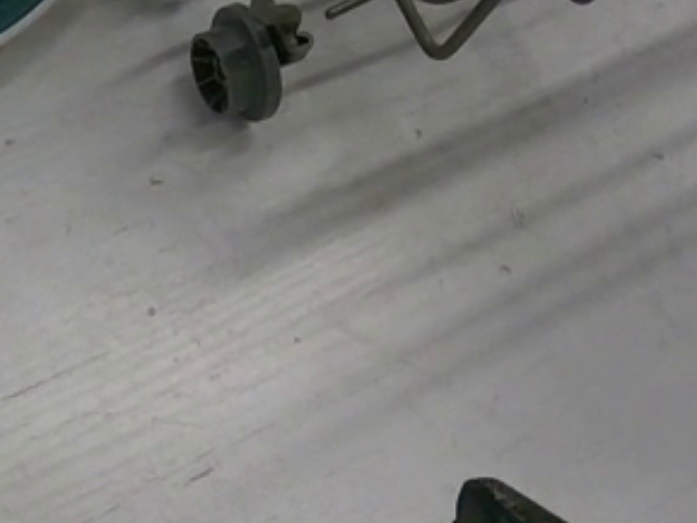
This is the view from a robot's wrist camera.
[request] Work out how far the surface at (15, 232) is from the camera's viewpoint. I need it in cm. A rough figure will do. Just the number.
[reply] 29
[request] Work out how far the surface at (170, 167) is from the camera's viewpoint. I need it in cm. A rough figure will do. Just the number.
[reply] 31
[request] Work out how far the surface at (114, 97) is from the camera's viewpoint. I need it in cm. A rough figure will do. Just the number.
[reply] 31
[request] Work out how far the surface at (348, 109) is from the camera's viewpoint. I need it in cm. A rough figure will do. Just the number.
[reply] 34
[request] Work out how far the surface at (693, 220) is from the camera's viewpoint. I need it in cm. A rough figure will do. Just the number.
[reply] 37
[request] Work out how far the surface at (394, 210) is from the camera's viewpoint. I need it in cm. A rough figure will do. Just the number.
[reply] 33
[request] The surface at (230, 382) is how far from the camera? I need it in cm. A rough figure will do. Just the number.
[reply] 29
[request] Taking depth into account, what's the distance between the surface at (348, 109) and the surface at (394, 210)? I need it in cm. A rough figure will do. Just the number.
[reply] 4
